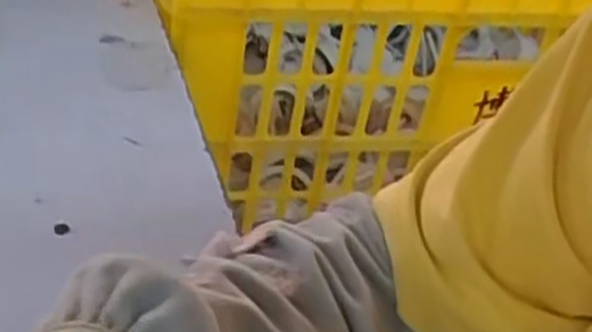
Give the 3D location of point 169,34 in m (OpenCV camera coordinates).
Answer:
(-0.093, -0.096, 0.628)

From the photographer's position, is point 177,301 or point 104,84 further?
point 104,84

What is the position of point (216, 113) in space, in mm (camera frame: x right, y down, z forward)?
(-68, -45, 739)

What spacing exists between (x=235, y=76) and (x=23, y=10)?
17.1cm

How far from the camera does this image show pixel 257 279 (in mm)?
323

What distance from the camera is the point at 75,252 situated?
447 mm

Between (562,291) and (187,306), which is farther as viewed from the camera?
(562,291)

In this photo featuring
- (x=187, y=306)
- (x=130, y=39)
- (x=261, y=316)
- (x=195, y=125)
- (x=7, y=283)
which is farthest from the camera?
(x=130, y=39)

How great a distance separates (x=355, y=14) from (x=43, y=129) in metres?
0.248

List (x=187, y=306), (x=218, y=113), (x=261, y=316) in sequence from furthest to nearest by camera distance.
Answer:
(x=218, y=113) > (x=261, y=316) > (x=187, y=306)

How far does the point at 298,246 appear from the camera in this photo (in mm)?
347

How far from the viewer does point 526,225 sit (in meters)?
0.289

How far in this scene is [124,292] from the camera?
0.255 m

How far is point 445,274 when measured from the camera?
33.1 cm

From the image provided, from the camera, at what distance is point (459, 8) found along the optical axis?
2.178 feet

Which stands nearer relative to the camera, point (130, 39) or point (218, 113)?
point (130, 39)

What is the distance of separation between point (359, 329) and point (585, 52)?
13.0 centimetres

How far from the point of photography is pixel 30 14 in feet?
2.077

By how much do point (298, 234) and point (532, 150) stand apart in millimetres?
102

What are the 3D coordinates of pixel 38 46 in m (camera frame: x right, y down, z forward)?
(-0.180, -0.084, 0.595)

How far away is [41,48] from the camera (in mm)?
594

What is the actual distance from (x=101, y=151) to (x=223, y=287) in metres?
0.233

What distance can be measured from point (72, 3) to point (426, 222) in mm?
417
